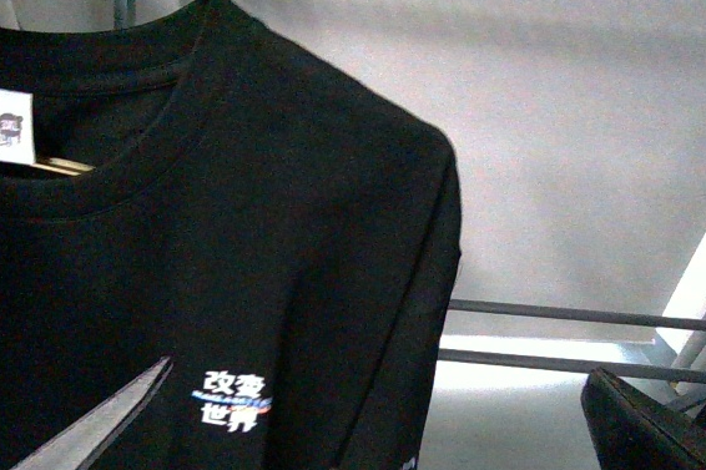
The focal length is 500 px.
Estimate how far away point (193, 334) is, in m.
0.276
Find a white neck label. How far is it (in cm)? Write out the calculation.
Position in the image: (11, 126)
Edges: (10, 90), (13, 163)
Apparent size = sqrt((13 - 10)^2 + (163 - 90)^2) = 73 px
True size: about 3.2 cm
Depth = focal length * true size / apparent size = 500 * 3.2 / 73 = 21.9 cm
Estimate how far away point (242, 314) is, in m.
0.274
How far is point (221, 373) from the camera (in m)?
0.292
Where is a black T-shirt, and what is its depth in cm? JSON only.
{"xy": [246, 230], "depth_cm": 25.2}
